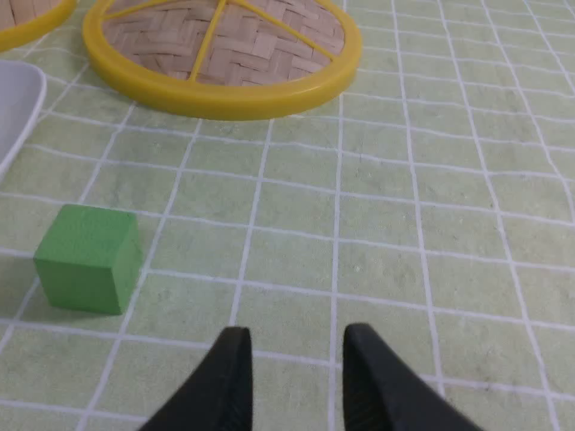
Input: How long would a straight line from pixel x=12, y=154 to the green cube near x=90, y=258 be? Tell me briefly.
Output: Just about 108 mm.
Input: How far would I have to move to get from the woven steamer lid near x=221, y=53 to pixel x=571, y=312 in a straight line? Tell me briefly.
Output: 276 mm
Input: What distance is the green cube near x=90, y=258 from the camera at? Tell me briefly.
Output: Approximately 228 mm.
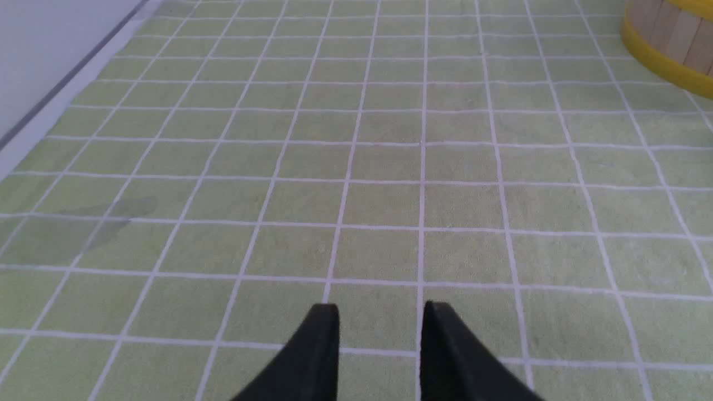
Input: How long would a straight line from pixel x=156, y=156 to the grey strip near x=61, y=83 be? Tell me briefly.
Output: Just about 153 mm.
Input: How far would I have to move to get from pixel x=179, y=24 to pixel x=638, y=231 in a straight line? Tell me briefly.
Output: 439 mm
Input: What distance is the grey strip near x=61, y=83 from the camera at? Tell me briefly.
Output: Approximately 428 mm.
